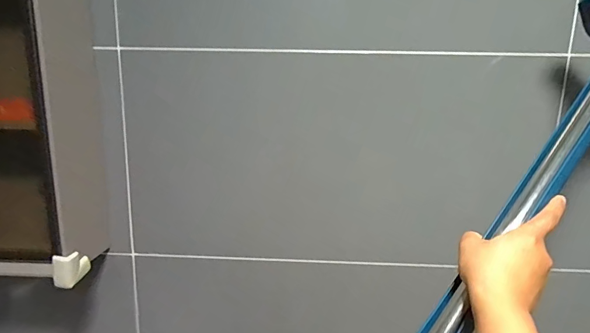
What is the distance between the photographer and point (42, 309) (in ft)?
2.900

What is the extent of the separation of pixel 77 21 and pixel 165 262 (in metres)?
0.492

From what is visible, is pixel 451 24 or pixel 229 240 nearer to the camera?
pixel 451 24

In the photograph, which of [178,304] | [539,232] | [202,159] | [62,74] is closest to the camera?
[539,232]

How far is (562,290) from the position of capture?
0.768 metres

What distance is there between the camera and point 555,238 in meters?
0.757

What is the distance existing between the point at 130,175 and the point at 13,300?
0.523 m

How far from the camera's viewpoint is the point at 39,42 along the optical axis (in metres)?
0.533

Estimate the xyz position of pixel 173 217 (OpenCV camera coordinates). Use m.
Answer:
(-0.260, 0.108, 0.747)

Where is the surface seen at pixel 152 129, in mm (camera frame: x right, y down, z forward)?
(-278, -71, 683)

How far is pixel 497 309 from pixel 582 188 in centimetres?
63.6

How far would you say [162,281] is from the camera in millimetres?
775

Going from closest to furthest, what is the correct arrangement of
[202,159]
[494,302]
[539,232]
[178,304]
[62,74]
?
[494,302] < [539,232] < [62,74] < [202,159] < [178,304]

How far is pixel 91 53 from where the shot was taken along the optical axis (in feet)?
2.103

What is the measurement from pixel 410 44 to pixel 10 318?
1115mm

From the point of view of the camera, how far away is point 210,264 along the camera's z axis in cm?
80.7

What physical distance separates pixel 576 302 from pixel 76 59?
1.108 meters

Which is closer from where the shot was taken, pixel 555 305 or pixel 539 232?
pixel 539 232

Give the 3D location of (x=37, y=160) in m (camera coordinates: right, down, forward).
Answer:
(-0.500, -0.011, 0.678)

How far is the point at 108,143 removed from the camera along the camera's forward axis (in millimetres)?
656

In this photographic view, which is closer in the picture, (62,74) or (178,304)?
(62,74)

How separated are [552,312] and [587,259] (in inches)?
5.62

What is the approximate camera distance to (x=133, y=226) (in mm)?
713
